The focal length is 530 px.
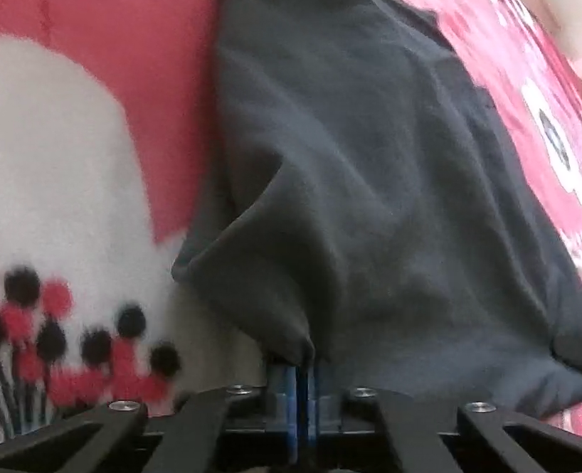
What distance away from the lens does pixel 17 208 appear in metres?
0.131

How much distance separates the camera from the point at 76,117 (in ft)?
0.506

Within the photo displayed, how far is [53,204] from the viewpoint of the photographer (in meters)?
0.140

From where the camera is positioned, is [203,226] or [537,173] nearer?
[203,226]

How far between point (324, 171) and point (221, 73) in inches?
2.34

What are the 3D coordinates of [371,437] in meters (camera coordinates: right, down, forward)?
(0.015, 0.038, 0.095)

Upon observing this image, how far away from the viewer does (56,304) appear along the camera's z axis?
13.2 cm

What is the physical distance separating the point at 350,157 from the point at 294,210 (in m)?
0.048

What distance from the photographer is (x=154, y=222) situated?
166 millimetres

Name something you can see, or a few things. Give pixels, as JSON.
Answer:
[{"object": "dark grey garment", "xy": [372, 174]}]

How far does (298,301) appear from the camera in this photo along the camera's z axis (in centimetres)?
14.8

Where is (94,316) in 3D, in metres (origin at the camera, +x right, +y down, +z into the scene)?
(-0.055, 0.022, 0.140)

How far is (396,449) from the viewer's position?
0.079 metres

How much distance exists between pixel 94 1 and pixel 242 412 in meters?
0.154

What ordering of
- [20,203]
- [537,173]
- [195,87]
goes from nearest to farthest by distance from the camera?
[20,203] → [195,87] → [537,173]

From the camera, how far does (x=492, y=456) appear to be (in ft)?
0.250

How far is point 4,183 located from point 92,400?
63mm

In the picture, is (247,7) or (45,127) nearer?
(45,127)
